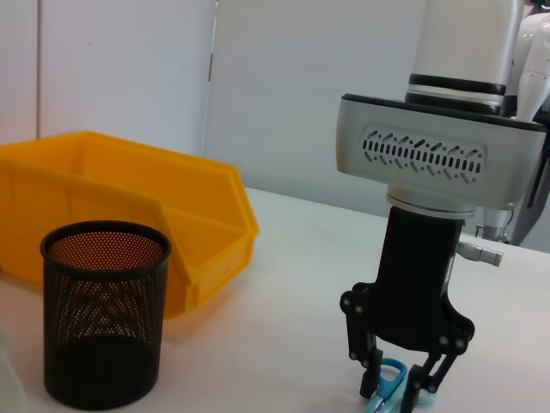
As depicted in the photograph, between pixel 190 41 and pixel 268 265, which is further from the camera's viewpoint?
pixel 190 41

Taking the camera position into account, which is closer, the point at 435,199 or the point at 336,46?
the point at 435,199

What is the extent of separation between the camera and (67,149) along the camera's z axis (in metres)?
0.54

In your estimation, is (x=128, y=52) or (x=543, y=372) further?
(x=128, y=52)

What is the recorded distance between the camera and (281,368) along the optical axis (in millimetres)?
416

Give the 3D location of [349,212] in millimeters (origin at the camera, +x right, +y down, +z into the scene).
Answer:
(126, 6, 821)

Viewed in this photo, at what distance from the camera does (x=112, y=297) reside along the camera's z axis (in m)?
0.32

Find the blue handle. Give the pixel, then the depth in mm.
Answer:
(391,379), 422 mm

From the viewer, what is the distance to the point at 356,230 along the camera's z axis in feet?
2.45

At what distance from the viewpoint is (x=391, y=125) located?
0.29m

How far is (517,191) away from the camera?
0.883 ft

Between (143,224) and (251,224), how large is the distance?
0.14 m

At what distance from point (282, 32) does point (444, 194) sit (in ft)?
1.96

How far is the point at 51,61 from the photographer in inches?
20.01

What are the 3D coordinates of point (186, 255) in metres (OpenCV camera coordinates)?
(-0.086, 0.049, 0.547)

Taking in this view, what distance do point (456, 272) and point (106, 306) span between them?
46.5 cm

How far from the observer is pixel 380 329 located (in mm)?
339

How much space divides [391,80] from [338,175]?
0.17 meters
